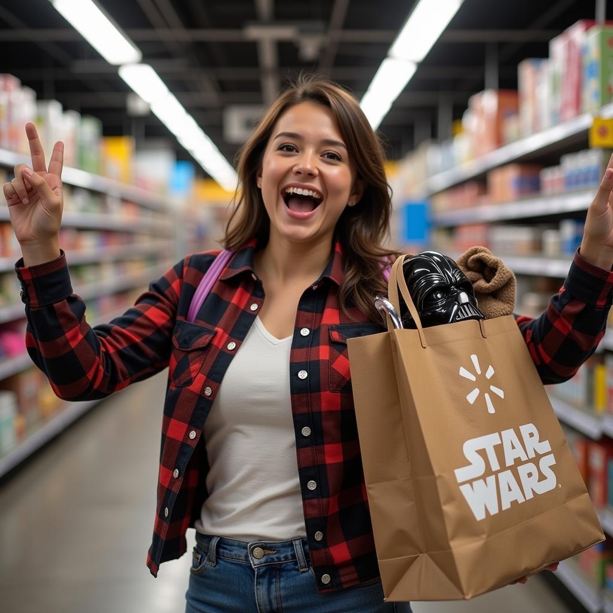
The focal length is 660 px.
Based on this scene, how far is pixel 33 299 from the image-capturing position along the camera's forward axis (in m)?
1.28

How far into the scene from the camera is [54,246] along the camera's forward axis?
1.30 m

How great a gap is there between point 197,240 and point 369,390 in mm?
18222

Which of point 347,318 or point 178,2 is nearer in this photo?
point 347,318

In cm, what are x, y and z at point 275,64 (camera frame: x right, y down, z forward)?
(-49, -378, 1034)

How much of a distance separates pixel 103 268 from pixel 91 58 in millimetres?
3814

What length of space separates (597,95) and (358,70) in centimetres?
827

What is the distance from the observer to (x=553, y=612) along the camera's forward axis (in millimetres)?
3219

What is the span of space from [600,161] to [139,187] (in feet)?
28.0

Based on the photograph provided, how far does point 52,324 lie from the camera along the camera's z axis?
4.24ft

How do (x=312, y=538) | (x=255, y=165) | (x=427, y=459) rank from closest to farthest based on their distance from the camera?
(x=427, y=459) → (x=312, y=538) → (x=255, y=165)

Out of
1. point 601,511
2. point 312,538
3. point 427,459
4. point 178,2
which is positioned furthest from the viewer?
point 178,2

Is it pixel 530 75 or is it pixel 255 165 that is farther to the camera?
pixel 530 75

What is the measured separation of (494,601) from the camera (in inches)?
131

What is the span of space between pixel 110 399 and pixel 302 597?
6.81 metres

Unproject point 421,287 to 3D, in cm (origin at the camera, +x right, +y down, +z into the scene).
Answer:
(22, -4, 125)

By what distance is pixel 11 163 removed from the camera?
15.1 feet

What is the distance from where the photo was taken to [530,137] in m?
4.15

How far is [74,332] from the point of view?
1.32m

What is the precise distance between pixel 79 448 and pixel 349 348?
520cm

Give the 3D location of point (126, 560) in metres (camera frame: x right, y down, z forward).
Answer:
(-1.02, 1.43, 3.73)

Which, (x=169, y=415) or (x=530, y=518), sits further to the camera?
(x=169, y=415)

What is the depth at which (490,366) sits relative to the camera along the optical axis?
125 centimetres
